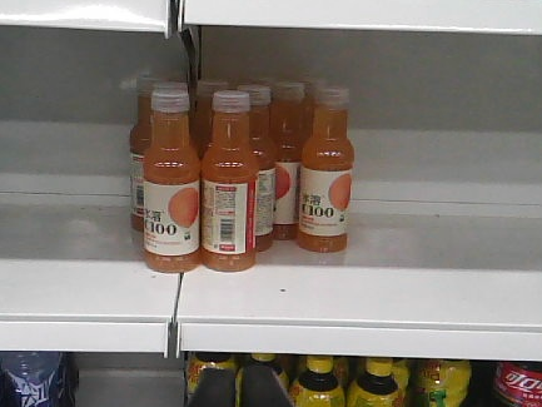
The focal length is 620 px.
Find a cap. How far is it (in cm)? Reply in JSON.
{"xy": [229, 102], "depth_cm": 64.9}
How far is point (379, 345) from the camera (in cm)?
60.6
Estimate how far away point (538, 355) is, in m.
0.609
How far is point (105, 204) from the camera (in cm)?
90.2
